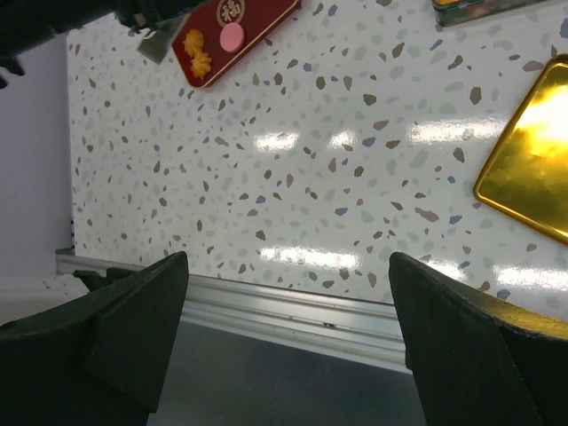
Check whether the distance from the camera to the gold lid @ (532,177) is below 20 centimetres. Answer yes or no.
no
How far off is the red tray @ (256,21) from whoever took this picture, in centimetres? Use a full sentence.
The camera is separated from the red tray @ (256,21) by 53.6 centimetres.
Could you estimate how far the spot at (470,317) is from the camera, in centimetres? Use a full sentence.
The depth of the spot at (470,317) is 8.2 centimetres.
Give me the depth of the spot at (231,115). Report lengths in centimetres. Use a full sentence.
The spot at (231,115) is at a depth of 57.3 centimetres.
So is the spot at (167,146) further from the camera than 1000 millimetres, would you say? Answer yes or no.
no
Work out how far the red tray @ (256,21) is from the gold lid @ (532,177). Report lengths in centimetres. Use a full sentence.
As the crow flies, the red tray @ (256,21) to the gold lid @ (532,177) is 44.2 centimetres.
